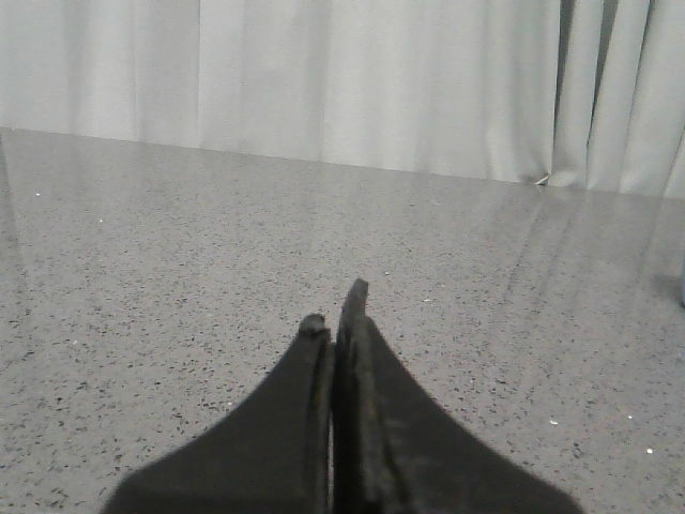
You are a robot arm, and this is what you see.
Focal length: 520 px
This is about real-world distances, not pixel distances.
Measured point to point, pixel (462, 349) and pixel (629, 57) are 62 cm apart.
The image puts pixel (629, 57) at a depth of 74 cm.
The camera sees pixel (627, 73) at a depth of 74 cm.
